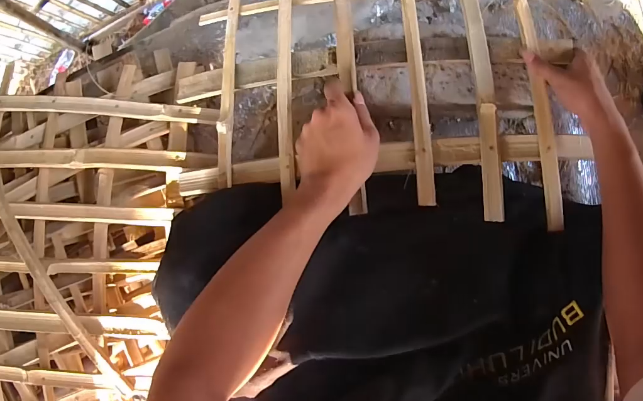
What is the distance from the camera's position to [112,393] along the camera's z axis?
0.433 metres

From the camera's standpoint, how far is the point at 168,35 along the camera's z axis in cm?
62.6

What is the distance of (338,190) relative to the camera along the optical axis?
1.266 ft

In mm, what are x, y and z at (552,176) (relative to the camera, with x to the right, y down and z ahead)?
(261, -33, 384)

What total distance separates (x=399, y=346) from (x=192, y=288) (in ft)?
0.715

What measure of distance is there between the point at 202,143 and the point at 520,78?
18.15 inches

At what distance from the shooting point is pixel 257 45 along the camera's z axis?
1.863 ft

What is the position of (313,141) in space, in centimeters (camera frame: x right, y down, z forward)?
(-0.9, -6.2, 40.4)

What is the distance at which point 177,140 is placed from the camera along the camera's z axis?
0.529 metres

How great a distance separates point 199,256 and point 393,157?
23.5 centimetres

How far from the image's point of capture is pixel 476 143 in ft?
1.344

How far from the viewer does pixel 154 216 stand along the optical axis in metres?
0.502

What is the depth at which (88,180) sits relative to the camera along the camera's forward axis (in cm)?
52.2

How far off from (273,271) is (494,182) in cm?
25.6

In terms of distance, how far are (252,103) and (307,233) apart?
0.297 m

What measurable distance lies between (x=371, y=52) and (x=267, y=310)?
0.317m

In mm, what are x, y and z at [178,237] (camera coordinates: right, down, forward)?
(-159, 37, 406)

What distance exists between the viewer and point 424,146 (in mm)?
418
